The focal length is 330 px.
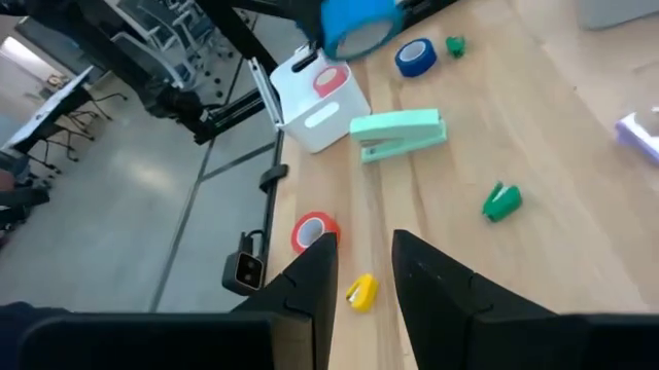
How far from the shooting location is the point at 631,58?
1.125ft

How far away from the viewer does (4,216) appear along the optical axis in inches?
164.26

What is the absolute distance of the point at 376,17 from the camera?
0.21m

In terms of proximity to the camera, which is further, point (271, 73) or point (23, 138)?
point (23, 138)

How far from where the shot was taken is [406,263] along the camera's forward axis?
0.289ft

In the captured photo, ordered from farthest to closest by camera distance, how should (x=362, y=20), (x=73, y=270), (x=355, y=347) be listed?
1. (x=73, y=270)
2. (x=355, y=347)
3. (x=362, y=20)

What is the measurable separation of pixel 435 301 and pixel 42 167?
256.83 inches

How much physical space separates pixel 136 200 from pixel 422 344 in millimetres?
3687

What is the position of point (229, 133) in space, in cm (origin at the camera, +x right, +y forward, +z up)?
(-89.9, 293.8, 47.8)

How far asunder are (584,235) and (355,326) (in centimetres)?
22.5

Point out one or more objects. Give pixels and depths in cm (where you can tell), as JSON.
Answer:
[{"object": "red tape roll", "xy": [311, 231]}, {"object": "mint-green stapler", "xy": [401, 135], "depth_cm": 41.9}, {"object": "dark blue roll", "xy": [417, 58], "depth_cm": 50.2}, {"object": "wooden table", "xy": [577, 175], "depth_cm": 30.8}, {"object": "white tray", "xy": [320, 115], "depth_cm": 49.5}, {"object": "light blue roll", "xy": [357, 28], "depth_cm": 21.4}]

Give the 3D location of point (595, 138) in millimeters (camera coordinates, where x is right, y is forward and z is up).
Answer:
(254, 317, 47)

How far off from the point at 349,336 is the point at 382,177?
200 mm

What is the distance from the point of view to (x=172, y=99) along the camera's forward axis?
0.74m

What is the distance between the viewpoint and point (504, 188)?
326 mm

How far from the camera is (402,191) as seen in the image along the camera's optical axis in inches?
16.17

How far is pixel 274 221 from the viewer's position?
1.689 ft

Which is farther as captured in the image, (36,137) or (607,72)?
(36,137)
